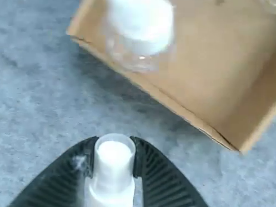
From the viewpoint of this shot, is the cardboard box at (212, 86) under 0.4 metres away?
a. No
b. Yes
b
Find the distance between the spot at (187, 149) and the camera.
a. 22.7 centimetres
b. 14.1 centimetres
a
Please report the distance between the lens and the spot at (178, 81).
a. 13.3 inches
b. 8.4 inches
b
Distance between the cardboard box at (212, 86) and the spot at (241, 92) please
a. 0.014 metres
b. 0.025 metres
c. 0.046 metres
b
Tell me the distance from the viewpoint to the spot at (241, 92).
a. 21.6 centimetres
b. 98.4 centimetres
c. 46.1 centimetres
a
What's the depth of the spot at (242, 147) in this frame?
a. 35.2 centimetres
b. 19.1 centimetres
b
